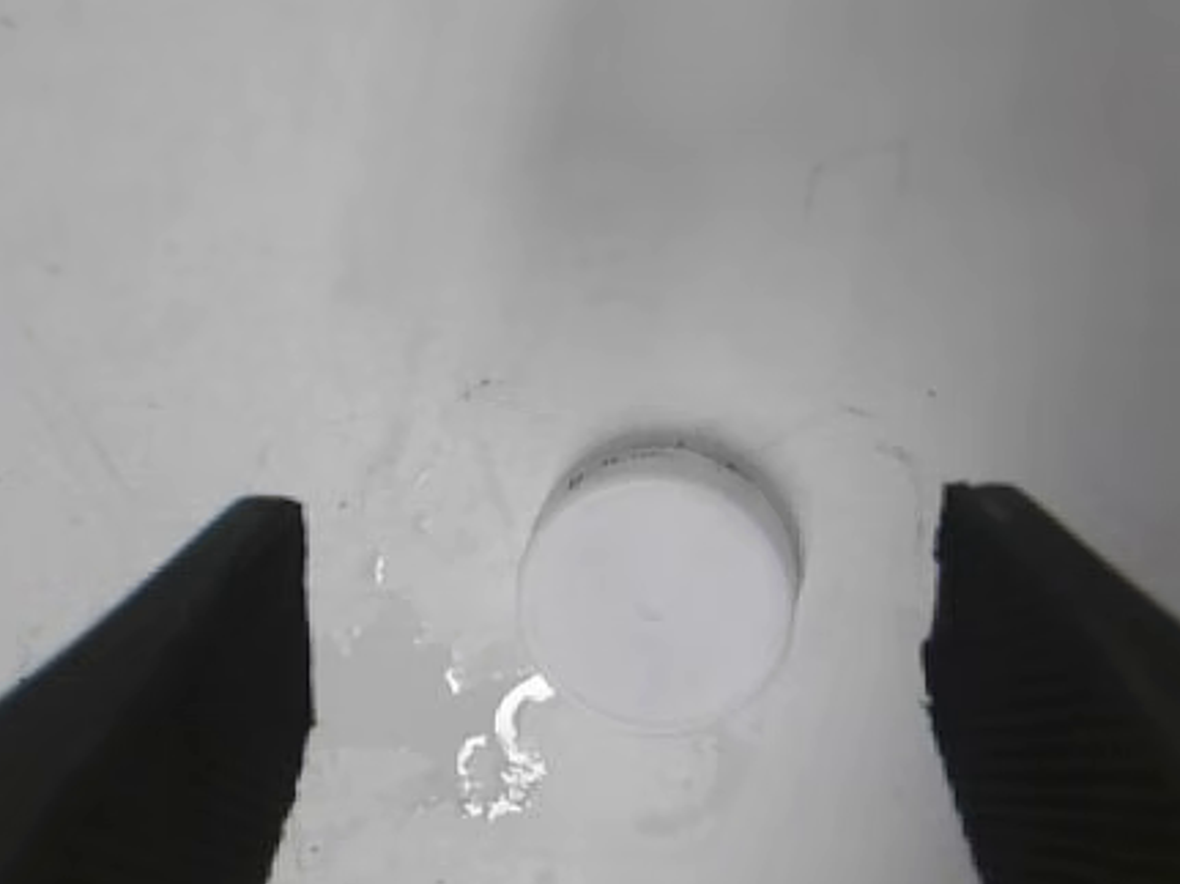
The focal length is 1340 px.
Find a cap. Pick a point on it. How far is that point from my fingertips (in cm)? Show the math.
Where the fingertips would meet: pixel (623, 589), depth ~ 12.1 cm
Cap: pixel (658, 595), depth ~ 17.9 cm
Forward = object depth - fingertip depth = 17.9 - 12.1 = 5.8 cm
Right of the fingertips ~ 0.4 cm
Down from the fingertips ~ 1.3 cm
Straight-line distance = sqrt(forward**2 + right**2 + down**2) = sqrt(5.8**2 + 0.4**2 + 1.3**2) = 6.0 cm
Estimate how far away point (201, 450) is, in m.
0.200
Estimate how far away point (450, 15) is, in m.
0.183
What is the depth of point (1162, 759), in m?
0.077
